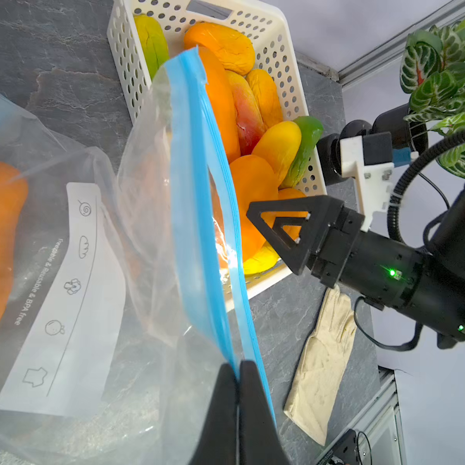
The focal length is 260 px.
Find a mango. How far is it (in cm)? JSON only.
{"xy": [226, 42], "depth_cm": 33.9}
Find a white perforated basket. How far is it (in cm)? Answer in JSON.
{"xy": [257, 20], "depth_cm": 36.2}
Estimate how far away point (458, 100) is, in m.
0.309
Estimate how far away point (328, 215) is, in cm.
21.3
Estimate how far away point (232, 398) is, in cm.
7.6
